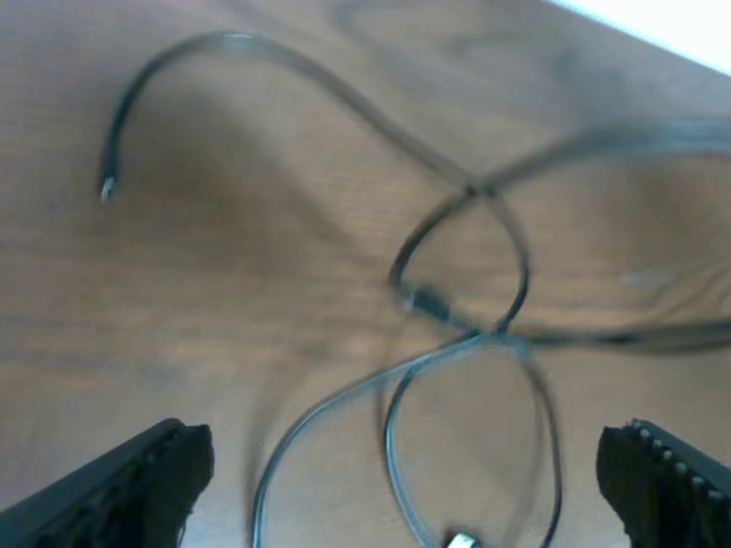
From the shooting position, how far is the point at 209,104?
298mm

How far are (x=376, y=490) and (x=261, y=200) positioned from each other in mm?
179

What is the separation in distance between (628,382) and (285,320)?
297 millimetres

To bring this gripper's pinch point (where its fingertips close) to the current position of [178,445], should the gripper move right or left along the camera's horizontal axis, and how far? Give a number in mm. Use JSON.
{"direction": "left", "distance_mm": 42}

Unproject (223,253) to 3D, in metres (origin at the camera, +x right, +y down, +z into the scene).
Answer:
(-0.077, -0.011, 0.276)

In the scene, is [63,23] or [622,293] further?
[622,293]

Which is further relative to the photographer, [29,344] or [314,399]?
[314,399]

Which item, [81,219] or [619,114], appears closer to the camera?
[81,219]

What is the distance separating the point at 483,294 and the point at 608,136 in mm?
264

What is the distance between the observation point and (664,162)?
20.72 inches

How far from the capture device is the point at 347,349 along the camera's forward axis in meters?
0.29

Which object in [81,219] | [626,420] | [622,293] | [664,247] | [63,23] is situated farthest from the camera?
[664,247]

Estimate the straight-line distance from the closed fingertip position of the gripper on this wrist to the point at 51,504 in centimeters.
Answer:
5.6

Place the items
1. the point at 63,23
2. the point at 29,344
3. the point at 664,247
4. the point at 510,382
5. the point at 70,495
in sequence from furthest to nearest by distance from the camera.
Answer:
the point at 664,247, the point at 510,382, the point at 63,23, the point at 29,344, the point at 70,495

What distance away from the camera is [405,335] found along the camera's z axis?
12.34 inches

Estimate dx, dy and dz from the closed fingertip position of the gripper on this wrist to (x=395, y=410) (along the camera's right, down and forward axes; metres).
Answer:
(0.011, 0.048, 0.201)

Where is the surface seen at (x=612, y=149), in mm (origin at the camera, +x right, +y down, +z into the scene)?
(253, -127, 484)

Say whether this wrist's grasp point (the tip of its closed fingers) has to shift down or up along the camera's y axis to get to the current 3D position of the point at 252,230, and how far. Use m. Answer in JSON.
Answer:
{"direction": "up", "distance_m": 0.058}

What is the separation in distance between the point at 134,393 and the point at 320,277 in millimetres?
113

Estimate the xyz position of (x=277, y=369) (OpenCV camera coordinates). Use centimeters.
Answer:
(-4.7, 5.1, 27.2)

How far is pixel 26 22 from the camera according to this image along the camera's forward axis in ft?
0.87

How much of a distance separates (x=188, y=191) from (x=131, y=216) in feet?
0.10

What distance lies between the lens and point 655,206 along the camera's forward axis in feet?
1.61

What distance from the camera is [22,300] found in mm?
231

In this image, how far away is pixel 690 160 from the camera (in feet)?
1.83

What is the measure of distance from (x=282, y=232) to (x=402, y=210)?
0.290ft

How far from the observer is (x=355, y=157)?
33.4 centimetres
